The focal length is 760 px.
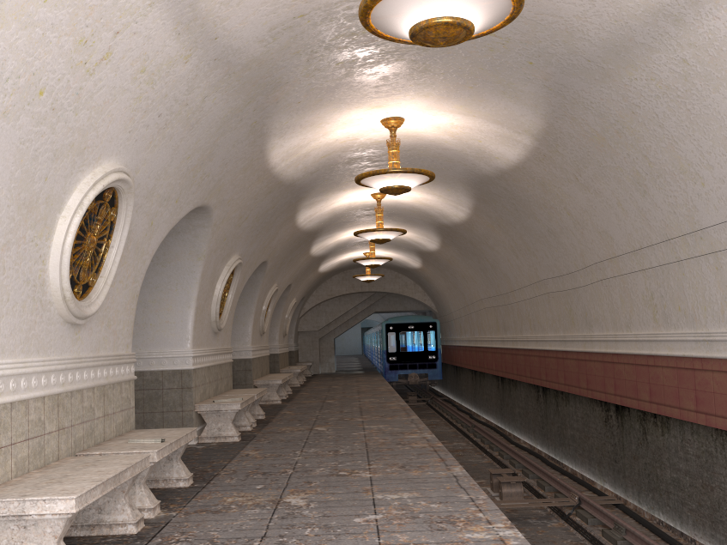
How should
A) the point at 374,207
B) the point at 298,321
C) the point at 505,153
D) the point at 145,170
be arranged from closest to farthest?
the point at 145,170 → the point at 505,153 → the point at 374,207 → the point at 298,321

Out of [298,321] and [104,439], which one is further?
[298,321]

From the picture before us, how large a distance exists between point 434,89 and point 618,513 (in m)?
5.70

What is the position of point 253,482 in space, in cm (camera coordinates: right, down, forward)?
(-101, 193, 694)

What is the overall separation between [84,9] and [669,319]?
670cm

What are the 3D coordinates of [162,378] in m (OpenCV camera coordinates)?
(-2.63, 1.39, 9.91)

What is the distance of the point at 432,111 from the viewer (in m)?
9.21

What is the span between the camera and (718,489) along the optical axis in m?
7.55

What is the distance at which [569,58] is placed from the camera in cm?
677

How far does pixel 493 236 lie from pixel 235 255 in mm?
5191

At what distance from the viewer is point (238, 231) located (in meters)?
10.8

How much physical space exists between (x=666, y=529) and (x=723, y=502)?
1.39 meters

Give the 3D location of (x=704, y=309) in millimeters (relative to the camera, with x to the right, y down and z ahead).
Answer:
(3334, 362, 7477)

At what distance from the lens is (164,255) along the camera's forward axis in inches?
381

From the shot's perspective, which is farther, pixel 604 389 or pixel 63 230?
pixel 604 389

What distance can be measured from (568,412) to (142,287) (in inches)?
285

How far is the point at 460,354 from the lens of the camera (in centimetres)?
2443

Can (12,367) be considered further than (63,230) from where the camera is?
No

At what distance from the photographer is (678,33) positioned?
5550mm

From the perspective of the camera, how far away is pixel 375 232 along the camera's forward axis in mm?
13948

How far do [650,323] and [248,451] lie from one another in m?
4.94

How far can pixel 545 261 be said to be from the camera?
40.7 ft

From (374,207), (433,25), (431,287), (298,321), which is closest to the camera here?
(433,25)
